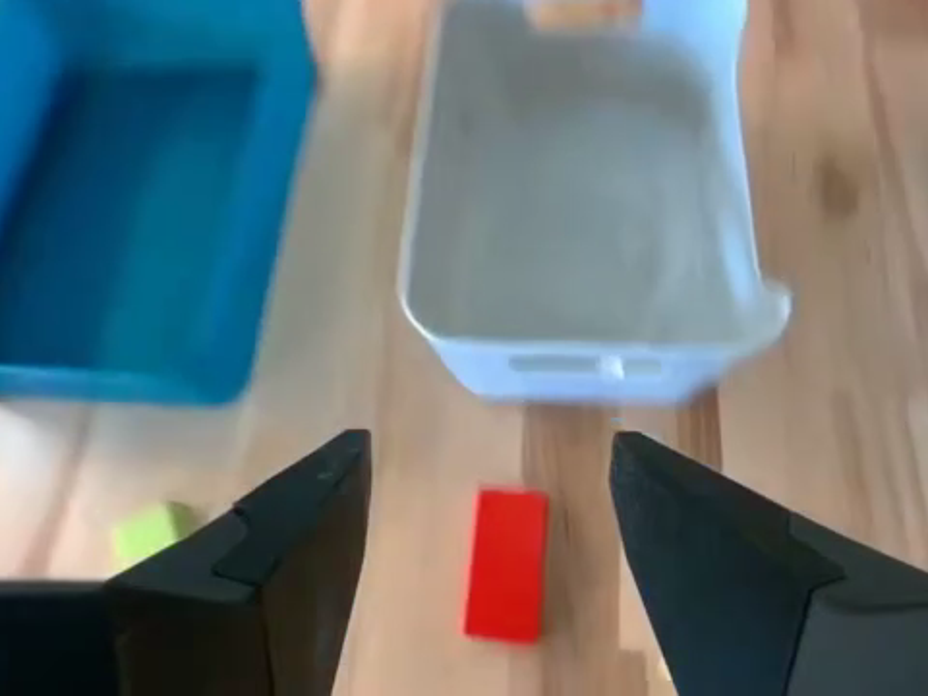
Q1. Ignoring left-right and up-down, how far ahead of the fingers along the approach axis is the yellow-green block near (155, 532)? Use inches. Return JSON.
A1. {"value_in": 5.6}

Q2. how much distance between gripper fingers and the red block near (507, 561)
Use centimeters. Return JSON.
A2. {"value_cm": 16.2}

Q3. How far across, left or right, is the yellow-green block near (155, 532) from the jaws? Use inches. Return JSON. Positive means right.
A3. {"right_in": -5.6}

